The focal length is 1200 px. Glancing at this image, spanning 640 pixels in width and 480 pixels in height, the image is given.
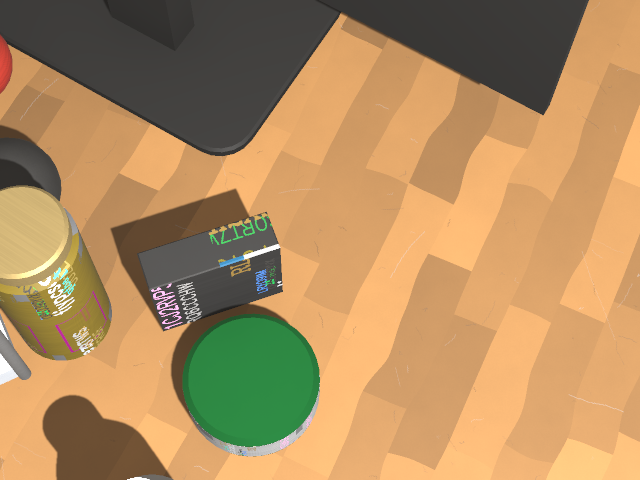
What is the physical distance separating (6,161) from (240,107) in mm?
169

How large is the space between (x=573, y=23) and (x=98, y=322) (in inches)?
13.43

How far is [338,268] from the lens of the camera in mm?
802

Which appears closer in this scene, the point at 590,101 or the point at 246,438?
the point at 246,438

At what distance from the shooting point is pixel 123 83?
0.844 metres

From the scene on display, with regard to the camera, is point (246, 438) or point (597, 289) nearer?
point (246, 438)

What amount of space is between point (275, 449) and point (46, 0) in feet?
1.220

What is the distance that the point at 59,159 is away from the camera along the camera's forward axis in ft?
2.729

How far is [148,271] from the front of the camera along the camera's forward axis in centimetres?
71.7

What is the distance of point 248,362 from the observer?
74.0 cm

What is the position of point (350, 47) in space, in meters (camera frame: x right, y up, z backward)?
(0.022, 0.140, -0.869)

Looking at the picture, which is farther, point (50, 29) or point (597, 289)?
point (50, 29)

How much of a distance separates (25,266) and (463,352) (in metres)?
0.293

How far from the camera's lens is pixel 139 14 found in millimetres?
837

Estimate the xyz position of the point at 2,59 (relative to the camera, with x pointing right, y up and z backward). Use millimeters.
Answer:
(-217, 123, -817)

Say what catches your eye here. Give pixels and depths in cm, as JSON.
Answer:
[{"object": "box", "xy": [213, 271], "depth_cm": 72.1}, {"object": "jar", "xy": [49, 277], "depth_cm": 65.7}]

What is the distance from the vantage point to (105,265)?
31.55 inches

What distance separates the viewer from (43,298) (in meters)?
0.668
